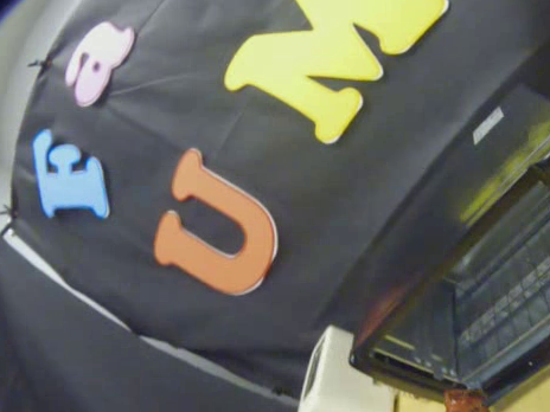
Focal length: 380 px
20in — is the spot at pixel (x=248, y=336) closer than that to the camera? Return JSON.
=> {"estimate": false}
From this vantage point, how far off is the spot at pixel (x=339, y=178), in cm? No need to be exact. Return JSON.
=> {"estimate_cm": 71}
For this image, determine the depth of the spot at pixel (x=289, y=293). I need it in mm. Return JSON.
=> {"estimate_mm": 828}
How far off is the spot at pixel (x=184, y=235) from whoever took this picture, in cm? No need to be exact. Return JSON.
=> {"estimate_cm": 90}
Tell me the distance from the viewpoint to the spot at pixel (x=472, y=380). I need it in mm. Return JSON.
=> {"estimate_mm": 343}
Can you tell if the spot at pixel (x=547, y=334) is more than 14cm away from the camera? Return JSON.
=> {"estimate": true}
